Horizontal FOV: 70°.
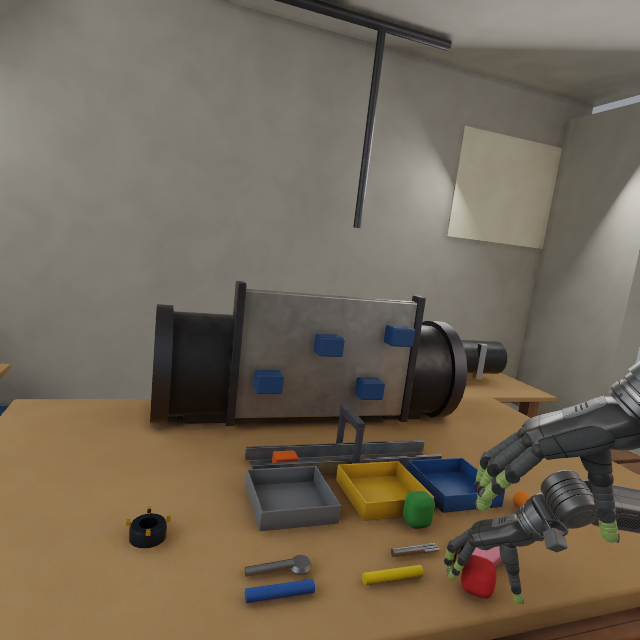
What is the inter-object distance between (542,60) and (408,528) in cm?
388.0

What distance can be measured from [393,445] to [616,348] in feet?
10.509

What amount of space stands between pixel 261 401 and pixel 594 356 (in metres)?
3.547

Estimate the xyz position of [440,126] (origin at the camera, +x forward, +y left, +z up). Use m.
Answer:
(3.937, -1.034, 1.661)

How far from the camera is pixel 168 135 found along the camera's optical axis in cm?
328.3

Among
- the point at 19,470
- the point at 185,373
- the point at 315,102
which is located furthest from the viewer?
the point at 315,102

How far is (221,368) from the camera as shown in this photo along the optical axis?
1.375 meters

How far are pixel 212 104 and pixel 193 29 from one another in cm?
49.1

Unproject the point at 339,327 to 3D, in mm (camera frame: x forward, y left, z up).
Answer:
(1456, -62, -24)

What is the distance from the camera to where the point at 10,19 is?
2874 mm

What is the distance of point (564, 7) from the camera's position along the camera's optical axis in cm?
282.5

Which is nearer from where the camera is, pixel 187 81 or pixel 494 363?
pixel 187 81

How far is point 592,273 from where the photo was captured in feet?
13.038

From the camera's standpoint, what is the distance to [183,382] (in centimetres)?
134.3

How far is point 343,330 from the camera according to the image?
4.798ft

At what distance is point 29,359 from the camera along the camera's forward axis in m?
3.278

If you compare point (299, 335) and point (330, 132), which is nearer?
point (299, 335)

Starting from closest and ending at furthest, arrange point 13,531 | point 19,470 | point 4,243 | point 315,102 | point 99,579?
point 99,579, point 13,531, point 19,470, point 4,243, point 315,102

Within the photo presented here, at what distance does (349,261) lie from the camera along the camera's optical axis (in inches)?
153.98

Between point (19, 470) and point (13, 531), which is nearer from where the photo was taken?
point (13, 531)

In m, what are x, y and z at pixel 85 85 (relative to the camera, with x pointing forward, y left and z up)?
(3.067, 1.568, 1.568)

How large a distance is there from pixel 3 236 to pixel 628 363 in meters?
4.828

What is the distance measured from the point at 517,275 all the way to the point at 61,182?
3.979m
